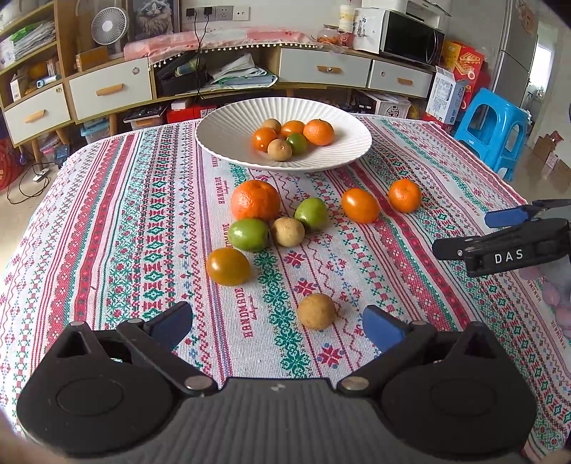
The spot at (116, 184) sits two hundred seventy-seven millimetres from the camera.
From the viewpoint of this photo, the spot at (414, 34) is eight hundred ninety-six millimetres away.
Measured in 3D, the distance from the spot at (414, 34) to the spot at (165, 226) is one thousand four hundred eighty millimetres.
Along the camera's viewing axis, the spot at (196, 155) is three hundred twenty-one millimetres out.
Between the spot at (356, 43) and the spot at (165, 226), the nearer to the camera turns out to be the spot at (165, 226).
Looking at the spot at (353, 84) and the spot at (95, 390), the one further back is the spot at (353, 84).
